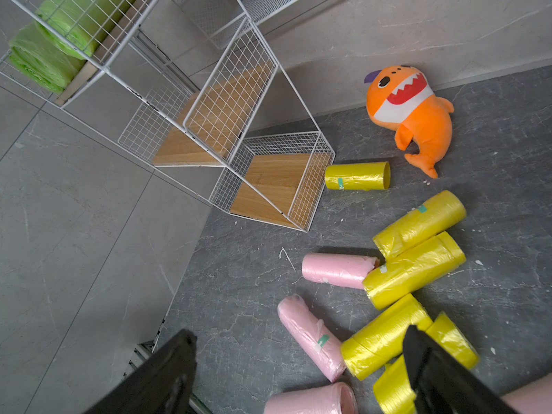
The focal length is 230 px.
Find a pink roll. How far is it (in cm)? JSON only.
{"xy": [320, 344], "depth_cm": 36.3}
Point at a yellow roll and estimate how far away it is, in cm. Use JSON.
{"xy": [439, 213], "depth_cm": 35.0}
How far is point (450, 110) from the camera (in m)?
0.44
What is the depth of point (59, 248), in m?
0.54
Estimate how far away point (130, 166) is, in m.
0.65
